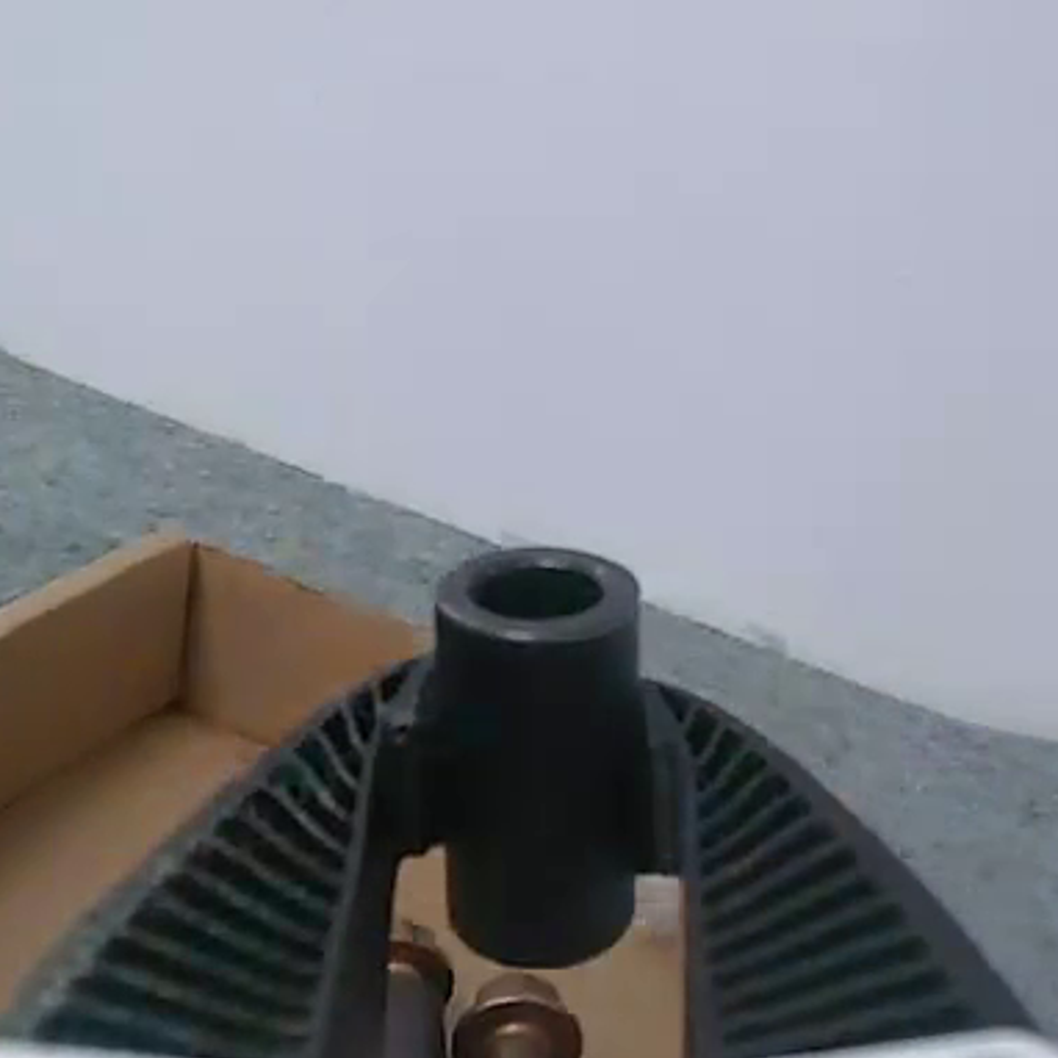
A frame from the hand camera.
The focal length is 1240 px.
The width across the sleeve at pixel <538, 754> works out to 2.1 centimetres.
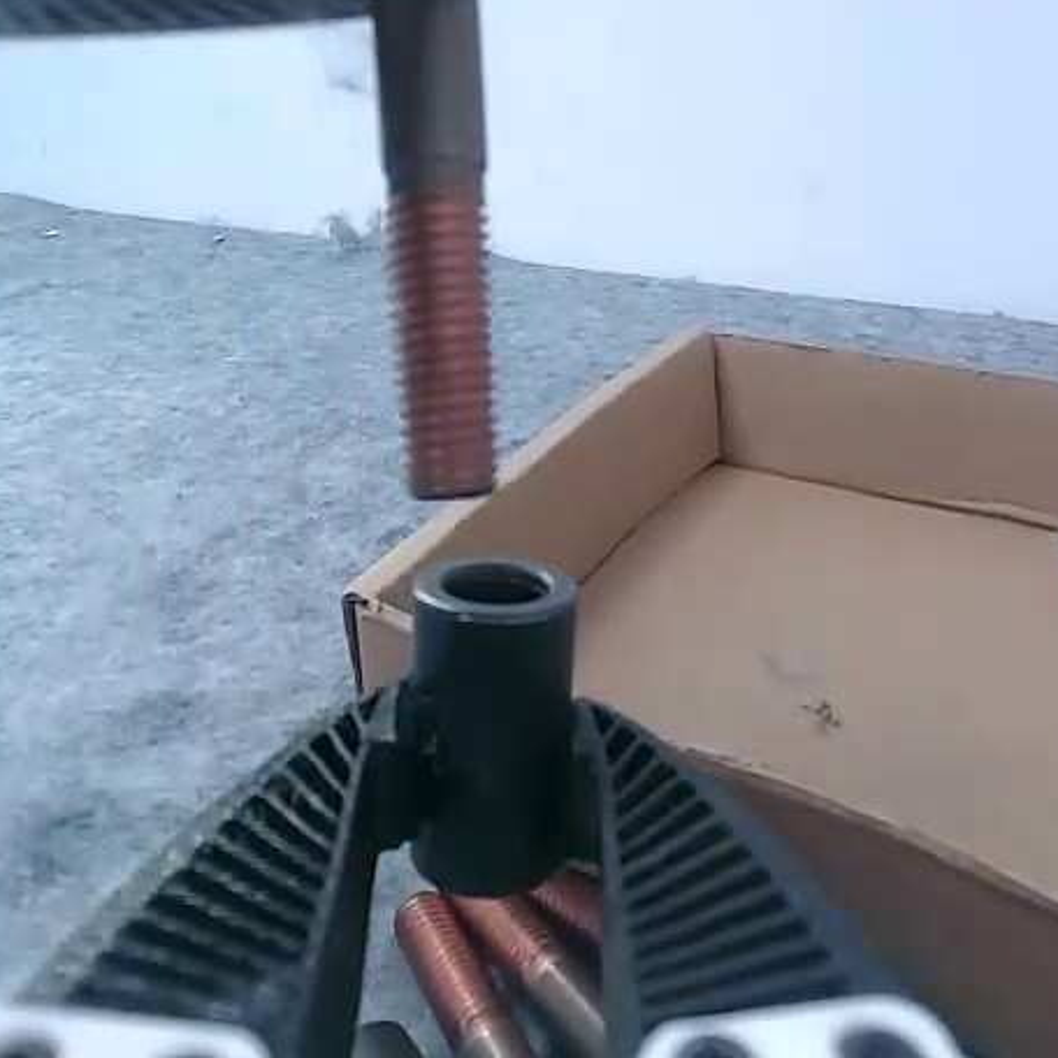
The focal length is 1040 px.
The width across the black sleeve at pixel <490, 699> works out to 1.9 centimetres.
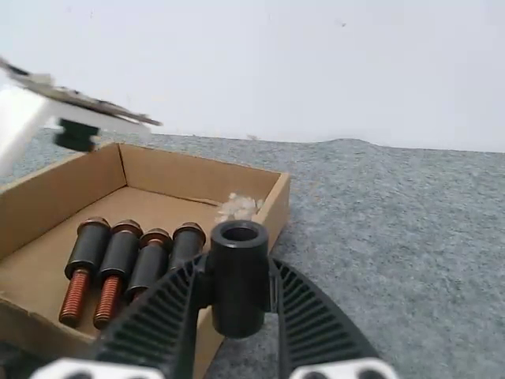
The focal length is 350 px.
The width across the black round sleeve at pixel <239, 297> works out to 1.9 centimetres.
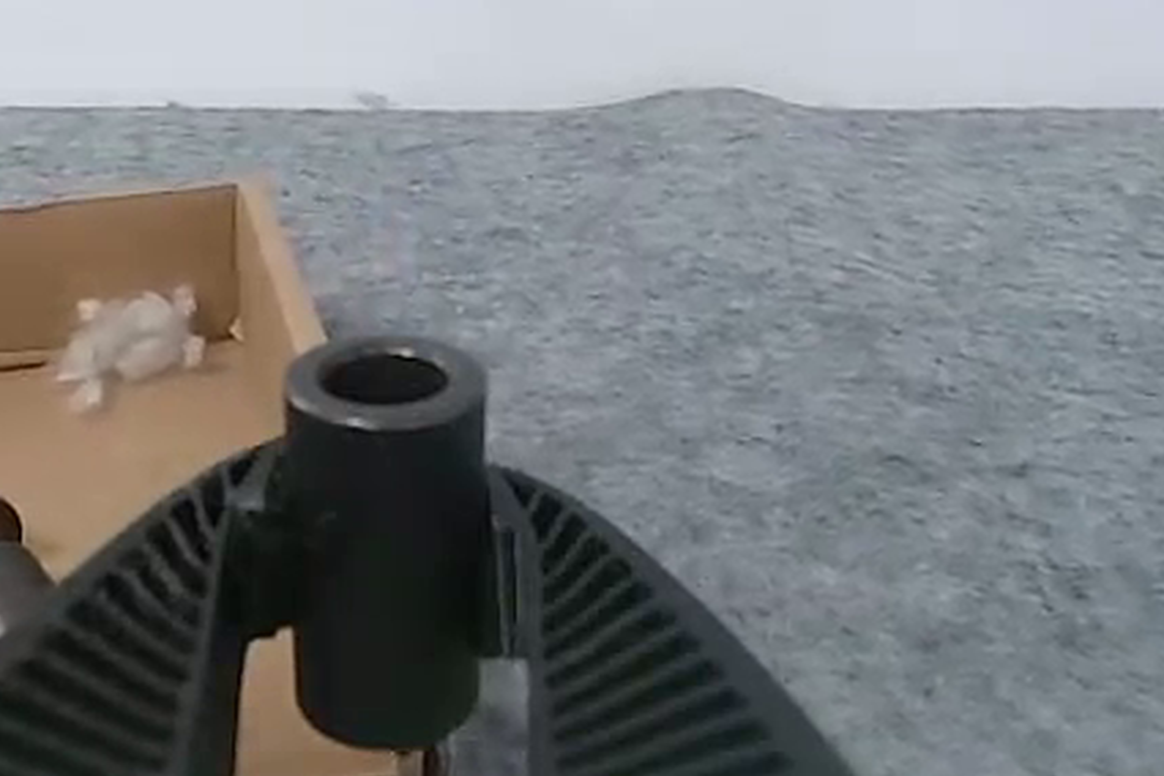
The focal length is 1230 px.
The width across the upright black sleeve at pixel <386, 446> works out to 1.8 centimetres.
